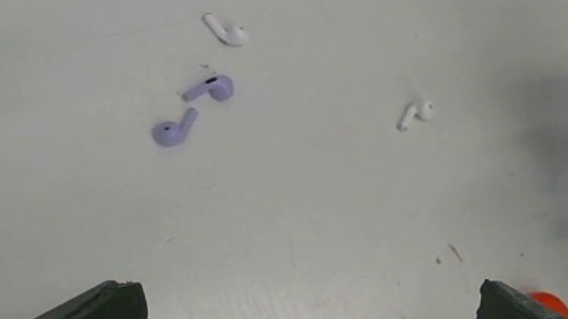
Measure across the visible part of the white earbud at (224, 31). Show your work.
Real span ≈ 3.0 cm
Endpoints: (206, 24), (247, 41)
Span in pixels = √((247 − 206)² + (41 − 24)²) = 44 px
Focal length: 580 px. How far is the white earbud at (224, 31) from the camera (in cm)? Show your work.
Depth = focal length × real span / span in pixels = 580 × 3.0 / 44 = 39.5 cm
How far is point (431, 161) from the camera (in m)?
0.427
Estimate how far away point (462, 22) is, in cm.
47.0
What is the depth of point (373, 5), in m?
0.445
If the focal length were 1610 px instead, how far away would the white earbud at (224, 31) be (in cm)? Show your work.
Depth = focal length × real span / span in pixels = 1610 × 3.0 / 44 = 109.8 cm
